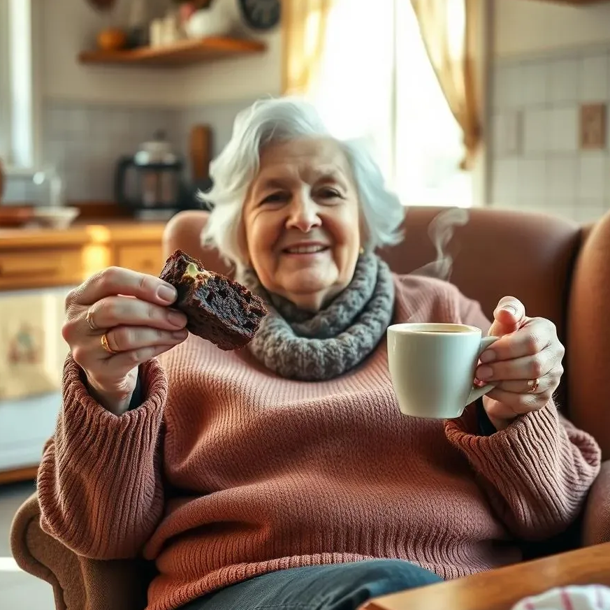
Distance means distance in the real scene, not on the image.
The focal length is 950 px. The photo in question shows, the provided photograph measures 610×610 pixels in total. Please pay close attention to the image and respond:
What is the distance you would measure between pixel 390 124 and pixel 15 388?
1689 mm

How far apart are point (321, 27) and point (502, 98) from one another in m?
0.86

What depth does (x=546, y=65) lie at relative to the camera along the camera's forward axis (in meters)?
3.00

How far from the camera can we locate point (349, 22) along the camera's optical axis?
147 inches

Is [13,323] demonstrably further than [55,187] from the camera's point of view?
No

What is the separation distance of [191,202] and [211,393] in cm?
278

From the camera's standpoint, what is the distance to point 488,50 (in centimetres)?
315

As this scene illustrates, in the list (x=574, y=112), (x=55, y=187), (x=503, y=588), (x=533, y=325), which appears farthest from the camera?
(x=55, y=187)

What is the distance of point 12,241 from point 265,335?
6.42 feet

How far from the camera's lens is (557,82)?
2973 millimetres

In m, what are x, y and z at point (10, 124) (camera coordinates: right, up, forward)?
(-1.29, 0.79, 4.14)

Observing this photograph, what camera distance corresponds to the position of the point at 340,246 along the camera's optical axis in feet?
5.30

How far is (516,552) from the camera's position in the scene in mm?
1434

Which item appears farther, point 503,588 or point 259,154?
point 259,154

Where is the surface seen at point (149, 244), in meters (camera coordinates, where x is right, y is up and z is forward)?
(-0.60, 0.23, 3.63)

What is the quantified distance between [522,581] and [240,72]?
3656 millimetres

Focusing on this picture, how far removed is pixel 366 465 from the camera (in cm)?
140

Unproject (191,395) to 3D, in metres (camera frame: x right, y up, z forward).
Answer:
(-0.17, -0.14, 1.47)

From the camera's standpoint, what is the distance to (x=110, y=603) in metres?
1.38

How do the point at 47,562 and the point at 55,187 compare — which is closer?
the point at 47,562

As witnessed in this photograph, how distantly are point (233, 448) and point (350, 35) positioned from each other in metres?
2.70

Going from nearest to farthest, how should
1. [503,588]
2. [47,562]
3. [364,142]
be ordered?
[503,588]
[47,562]
[364,142]

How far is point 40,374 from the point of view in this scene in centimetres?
328
